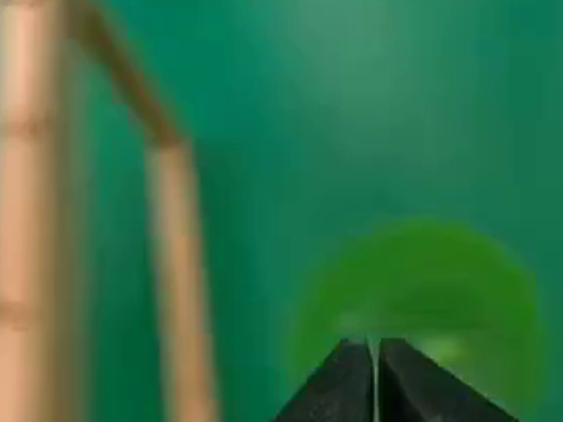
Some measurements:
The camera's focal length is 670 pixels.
I need to know which is nearer the camera, the bowl seen at (420, 310) or the spot at pixel (342, 177). Reply in plain English. When the bowl seen at (420, 310) and the spot at pixel (342, 177) are compared by distance to the camera, the closer is the bowl seen at (420, 310).
How far into the scene is the spot at pixel (27, 134), counting from the camera, in cm? Reply in plain English. By my estimate, the spot at pixel (27, 134) is 22.7 cm from the camera.
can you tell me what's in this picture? it's a blurry view of a green surface with a round bright green thing, some tan wood-like bars on the left and black gripper fingers at the bottom.
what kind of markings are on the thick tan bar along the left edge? darker bands across it
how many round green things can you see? just one
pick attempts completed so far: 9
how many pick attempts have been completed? 9 pick attempts
Estimate depth: the spot at pixel (310, 193). Measure in cm. Reply in plain English. The spot at pixel (310, 193) is at a depth of 39.0 cm.
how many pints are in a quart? there are 2 pints in a quart.
